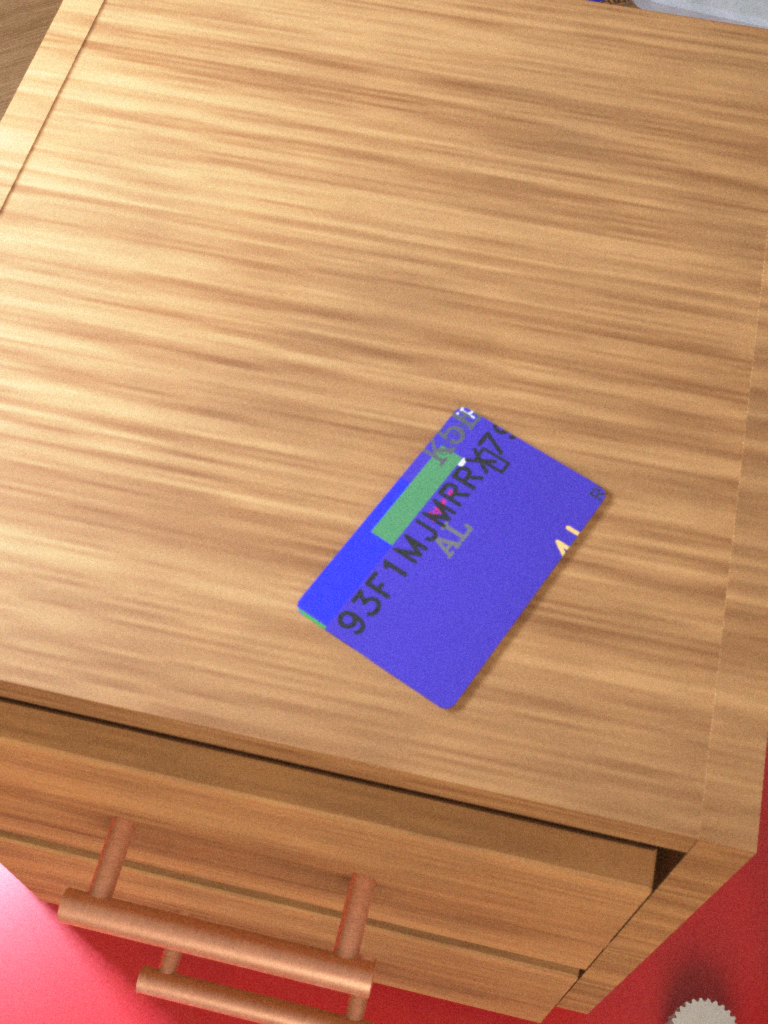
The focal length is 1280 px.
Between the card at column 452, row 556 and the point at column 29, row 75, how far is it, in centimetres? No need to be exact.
25 cm

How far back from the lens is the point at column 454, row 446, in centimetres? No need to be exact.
39 cm

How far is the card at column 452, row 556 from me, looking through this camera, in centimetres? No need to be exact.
37 cm

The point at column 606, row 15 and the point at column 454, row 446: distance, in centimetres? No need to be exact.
20 cm

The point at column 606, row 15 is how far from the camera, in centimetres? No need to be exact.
49 cm

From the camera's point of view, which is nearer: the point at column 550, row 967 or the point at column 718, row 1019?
the point at column 550, row 967

